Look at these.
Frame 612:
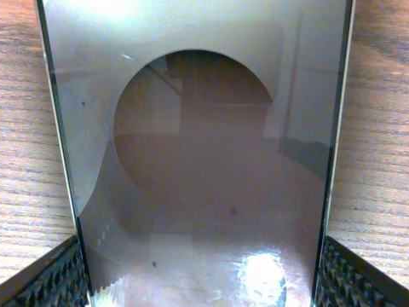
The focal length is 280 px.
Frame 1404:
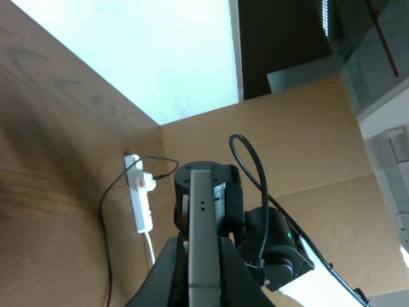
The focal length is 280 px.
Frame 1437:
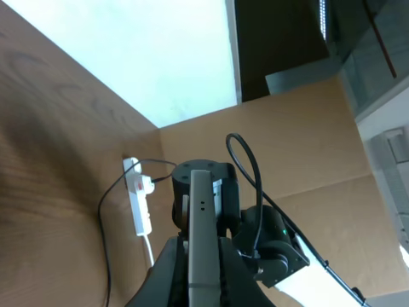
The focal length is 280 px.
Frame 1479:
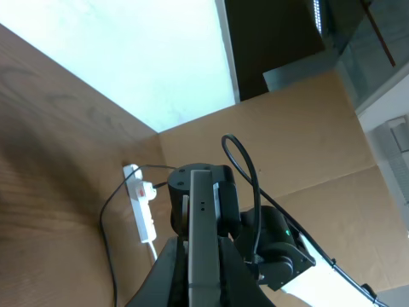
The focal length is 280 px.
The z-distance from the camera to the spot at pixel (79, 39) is 55 centimeters.
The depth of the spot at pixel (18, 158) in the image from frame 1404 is 39 centimeters.
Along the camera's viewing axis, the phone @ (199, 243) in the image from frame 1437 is 8 centimeters out.
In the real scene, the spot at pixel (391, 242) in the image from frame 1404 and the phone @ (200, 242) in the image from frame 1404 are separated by 110 centimeters, point to point.
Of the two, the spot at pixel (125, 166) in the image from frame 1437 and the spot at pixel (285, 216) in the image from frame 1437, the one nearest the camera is the spot at pixel (285, 216) in the image from frame 1437.
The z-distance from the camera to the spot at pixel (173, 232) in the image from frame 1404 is 103 centimeters.
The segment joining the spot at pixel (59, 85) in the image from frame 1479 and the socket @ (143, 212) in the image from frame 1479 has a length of 36 centimeters.
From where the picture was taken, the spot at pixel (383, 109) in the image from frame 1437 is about 205 centimeters away.
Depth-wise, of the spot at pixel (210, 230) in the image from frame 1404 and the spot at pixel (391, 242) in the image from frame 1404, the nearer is the spot at pixel (210, 230) in the image from frame 1404.
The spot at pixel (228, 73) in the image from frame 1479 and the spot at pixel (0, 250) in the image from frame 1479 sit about 74 centimeters from each other.
